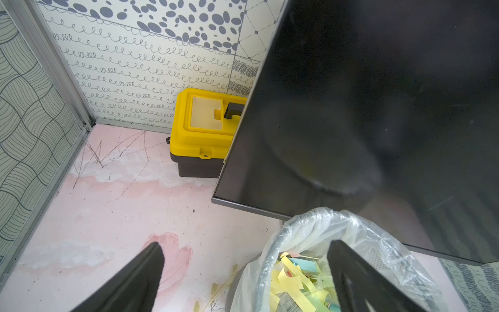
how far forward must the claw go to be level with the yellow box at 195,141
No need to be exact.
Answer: Approx. 28 cm
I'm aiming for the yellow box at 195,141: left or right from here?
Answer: Left
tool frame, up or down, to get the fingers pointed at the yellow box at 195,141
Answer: Down
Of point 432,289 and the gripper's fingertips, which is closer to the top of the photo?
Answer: The gripper's fingertips
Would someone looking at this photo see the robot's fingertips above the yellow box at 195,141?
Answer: No
